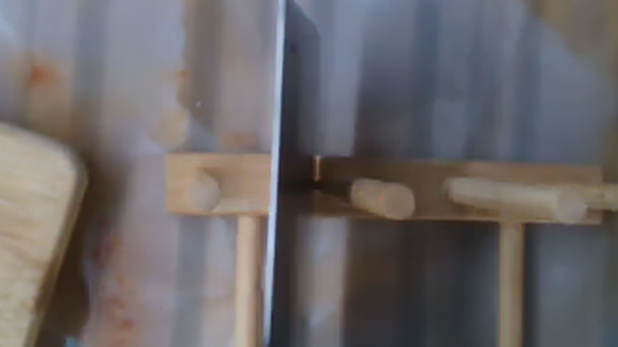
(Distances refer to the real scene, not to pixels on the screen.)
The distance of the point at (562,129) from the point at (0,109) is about 20.1 cm.
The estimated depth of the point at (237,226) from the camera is 30.2 cm.
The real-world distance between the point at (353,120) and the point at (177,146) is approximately 6.4 cm.
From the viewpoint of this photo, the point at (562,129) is 32.1 cm away.
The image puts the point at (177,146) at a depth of 29.9 cm.
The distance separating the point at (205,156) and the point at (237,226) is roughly 2.9 cm.
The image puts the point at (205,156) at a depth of 29.1 cm.
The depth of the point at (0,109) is 28.9 cm.
